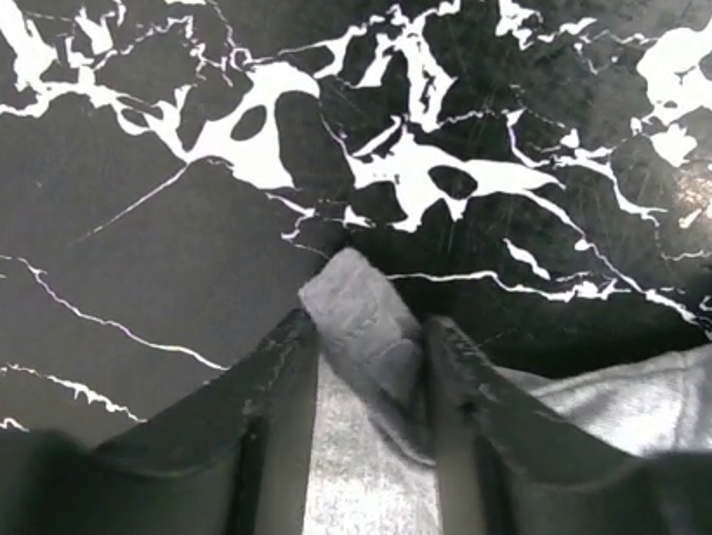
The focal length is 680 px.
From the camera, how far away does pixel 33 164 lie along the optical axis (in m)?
0.154

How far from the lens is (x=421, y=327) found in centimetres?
15.1

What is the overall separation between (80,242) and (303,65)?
2.81 inches

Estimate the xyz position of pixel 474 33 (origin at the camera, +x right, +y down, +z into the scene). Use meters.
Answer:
(0.022, -0.042, 0.120)

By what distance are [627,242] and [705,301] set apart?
21 mm

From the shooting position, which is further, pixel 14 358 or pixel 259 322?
pixel 14 358

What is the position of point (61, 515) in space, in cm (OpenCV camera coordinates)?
(-1.5, 1.3, 3.6)

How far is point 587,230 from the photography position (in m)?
0.133

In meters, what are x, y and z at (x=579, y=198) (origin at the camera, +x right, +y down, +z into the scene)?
(0.044, -0.013, 0.131)

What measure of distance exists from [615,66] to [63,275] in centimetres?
13.4

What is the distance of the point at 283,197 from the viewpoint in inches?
5.69

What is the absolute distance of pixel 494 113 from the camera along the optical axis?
126 millimetres

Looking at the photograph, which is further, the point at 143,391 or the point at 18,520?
the point at 143,391

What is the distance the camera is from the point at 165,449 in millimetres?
75

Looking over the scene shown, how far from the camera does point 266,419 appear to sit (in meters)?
0.087

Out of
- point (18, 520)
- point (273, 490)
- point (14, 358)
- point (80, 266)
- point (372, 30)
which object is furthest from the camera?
point (14, 358)

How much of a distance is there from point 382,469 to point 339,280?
5.4 centimetres

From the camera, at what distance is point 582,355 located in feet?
0.484

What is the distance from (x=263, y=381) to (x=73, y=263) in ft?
0.282

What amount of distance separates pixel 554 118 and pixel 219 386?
77 millimetres

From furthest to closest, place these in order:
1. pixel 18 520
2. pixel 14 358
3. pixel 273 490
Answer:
pixel 14 358
pixel 273 490
pixel 18 520

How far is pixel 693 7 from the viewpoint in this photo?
0.361ft

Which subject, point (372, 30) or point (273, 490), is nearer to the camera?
point (273, 490)
